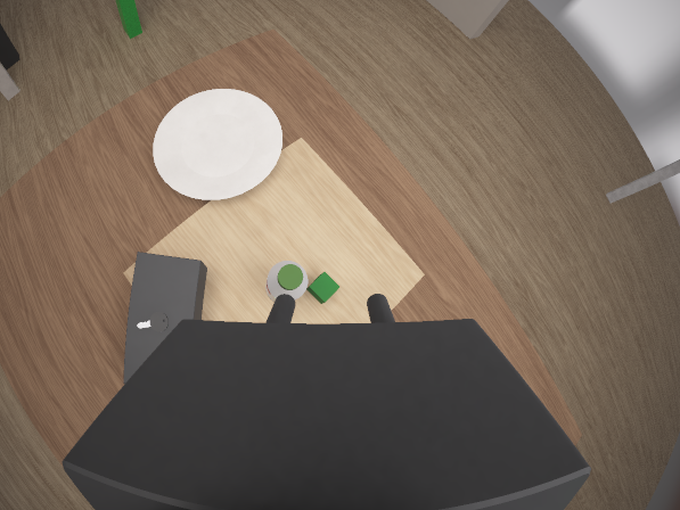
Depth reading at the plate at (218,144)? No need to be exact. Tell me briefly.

From where the picture was taken, the plate at (218,144) is about 50 cm away.

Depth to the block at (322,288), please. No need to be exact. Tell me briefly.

The block at (322,288) lies at roughly 47 cm from the camera.

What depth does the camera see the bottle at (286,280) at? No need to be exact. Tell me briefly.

The bottle at (286,280) has a depth from the camera of 37 cm.

